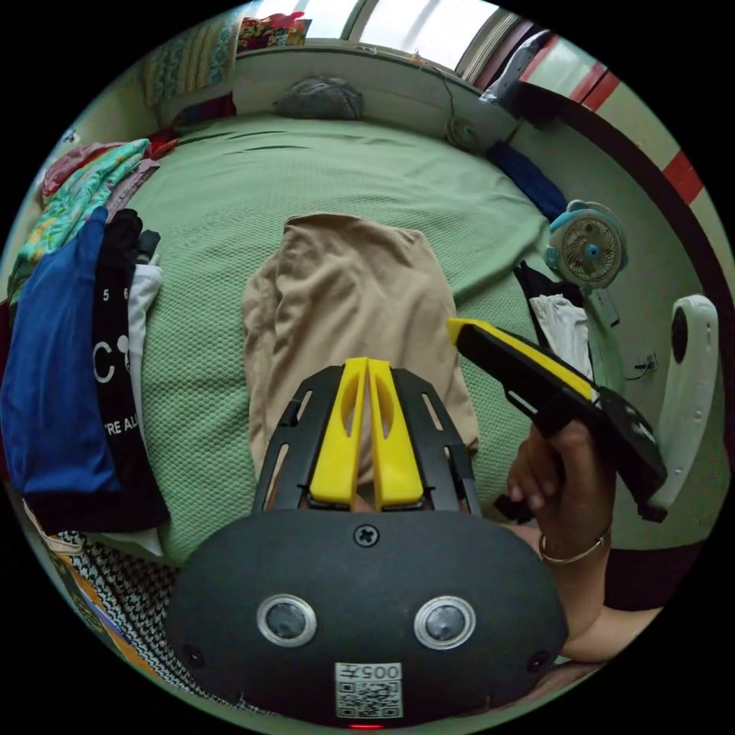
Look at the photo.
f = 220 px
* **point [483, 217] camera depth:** 43.7 centimetres
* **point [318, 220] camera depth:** 22.1 centimetres
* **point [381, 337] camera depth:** 24.8 centimetres
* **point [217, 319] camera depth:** 21.1 centimetres
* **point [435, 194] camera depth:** 41.2 centimetres
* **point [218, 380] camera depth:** 20.1 centimetres
